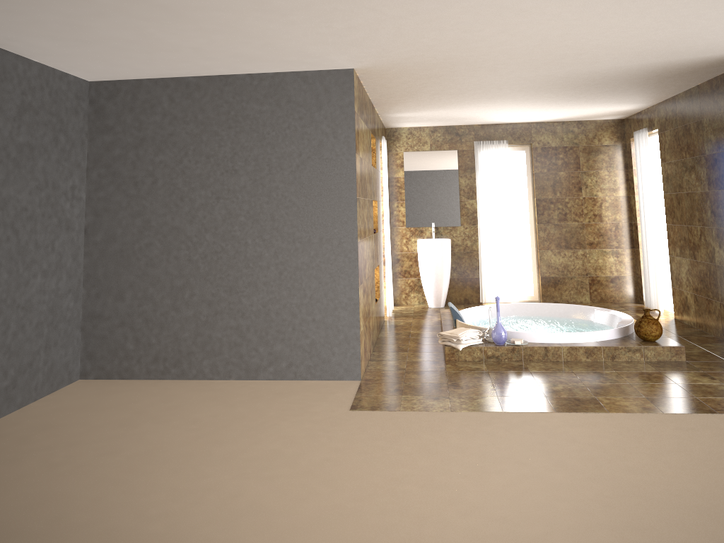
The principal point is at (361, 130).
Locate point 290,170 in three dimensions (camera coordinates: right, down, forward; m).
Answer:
(-0.59, 0.32, 5.06)

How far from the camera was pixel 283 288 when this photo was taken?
4937mm

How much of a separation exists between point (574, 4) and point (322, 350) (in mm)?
3188

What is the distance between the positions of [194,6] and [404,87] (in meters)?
2.83

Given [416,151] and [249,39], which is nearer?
[249,39]

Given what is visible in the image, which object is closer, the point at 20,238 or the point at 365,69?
the point at 20,238

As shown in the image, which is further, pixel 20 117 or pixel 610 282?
pixel 610 282

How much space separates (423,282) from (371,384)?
364 centimetres

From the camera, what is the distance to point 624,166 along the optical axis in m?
8.45

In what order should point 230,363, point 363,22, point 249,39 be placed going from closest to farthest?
point 363,22
point 249,39
point 230,363

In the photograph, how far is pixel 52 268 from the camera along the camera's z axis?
4722 mm

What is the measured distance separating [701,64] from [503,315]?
11.2ft

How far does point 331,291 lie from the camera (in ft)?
16.1

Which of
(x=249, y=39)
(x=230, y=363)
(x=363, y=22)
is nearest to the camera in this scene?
(x=363, y=22)

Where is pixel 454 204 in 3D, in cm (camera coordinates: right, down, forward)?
(130, 104, 863)

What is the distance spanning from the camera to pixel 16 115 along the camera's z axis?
4375 mm

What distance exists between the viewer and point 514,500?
2.77 metres

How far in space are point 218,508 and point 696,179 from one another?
219 inches

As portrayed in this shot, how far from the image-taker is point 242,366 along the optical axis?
16.1ft

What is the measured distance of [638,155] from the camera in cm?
787

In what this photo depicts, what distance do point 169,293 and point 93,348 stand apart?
0.77 meters

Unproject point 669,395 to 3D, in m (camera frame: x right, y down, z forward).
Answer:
(2.13, 1.83, 4.22)

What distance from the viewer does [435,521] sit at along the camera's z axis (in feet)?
8.55
